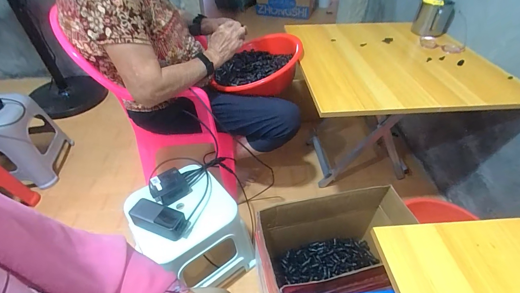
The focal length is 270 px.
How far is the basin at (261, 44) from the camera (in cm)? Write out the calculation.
Edge pixels: (212, 82), (291, 82)
True span ≈ 27.9 cm
Apparent span = 291 - 212 = 79 px
Distance from the camera = focal length * true span / apparent span = 270 * 27.9 / 79 = 95.4 cm
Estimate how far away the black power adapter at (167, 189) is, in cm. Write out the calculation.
Edge pixels: (151, 196), (185, 179)
True span ≈ 10.3 cm
Apparent span = sqrt((185 - 151)^2 + (196 - 179)^2) = 38 px
Distance from the camera = focal length * true span / apparent span = 270 * 10.3 / 38 = 73.2 cm
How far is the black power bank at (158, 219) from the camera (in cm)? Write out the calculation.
Edge pixels: (131, 208), (185, 229)
True span ≈ 14.3 cm
Apparent span = sqrt((185 - 131)^2 + (229 - 208)^2) = 58 px
Distance from the camera = focal length * true span / apparent span = 270 * 14.3 / 58 = 66.6 cm
